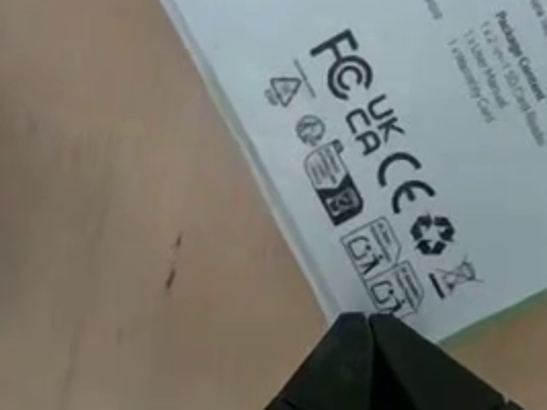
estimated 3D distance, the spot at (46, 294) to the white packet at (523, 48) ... 93 millimetres
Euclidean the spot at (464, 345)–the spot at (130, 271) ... 62 millimetres
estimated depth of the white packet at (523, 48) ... 98 millimetres
